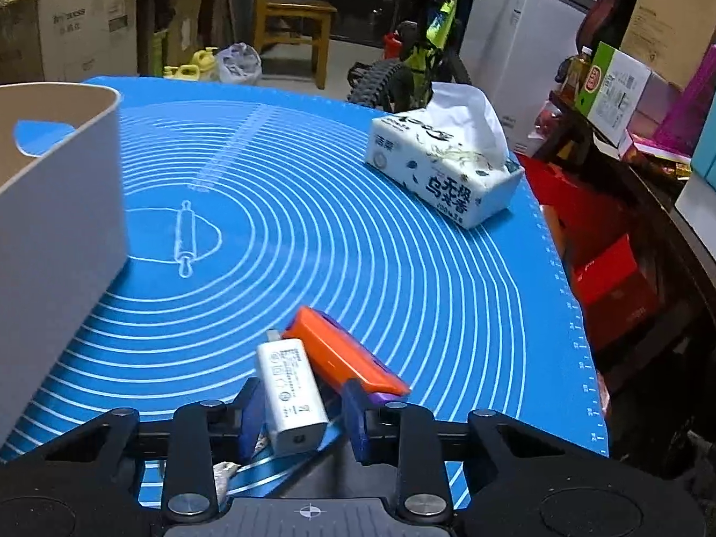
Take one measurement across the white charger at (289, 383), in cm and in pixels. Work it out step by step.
Actual size ≈ 5.6 cm
Endpoints: (282, 339), (302, 453)
Size in pixels = √((302 − 282)² + (453 − 339)²) = 116 px
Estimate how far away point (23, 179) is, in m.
0.125
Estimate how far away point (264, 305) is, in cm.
24.8
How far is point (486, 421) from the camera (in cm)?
8.4
